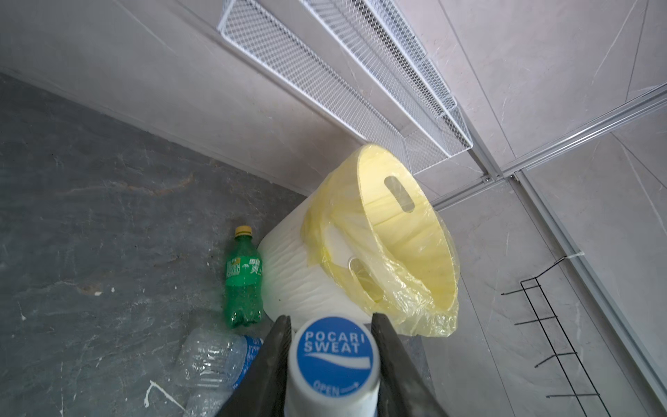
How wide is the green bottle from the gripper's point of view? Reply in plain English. About 5.7 cm, judging by the image.
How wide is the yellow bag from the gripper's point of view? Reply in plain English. About 26.7 cm, judging by the image.
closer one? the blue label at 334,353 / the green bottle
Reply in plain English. Should be the blue label.
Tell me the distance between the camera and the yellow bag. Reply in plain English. 26.6 cm or so.
